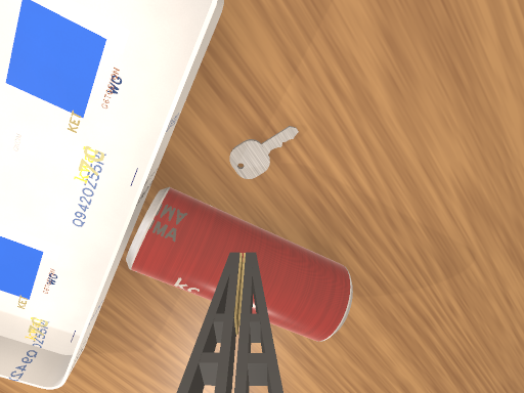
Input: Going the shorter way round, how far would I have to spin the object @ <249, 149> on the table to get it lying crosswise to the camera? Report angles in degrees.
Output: 33
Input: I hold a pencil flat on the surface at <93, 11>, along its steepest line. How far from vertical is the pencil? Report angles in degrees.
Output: 90
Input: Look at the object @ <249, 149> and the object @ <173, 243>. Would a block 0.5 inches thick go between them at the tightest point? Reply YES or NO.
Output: YES
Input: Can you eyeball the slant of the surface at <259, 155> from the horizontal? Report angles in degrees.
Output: 0
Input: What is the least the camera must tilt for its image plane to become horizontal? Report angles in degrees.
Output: 24
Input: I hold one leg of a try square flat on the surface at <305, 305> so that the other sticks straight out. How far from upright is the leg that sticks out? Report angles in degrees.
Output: 17
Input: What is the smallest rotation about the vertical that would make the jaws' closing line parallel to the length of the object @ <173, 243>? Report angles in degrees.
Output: 29
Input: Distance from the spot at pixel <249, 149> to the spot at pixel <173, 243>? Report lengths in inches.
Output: 2.8
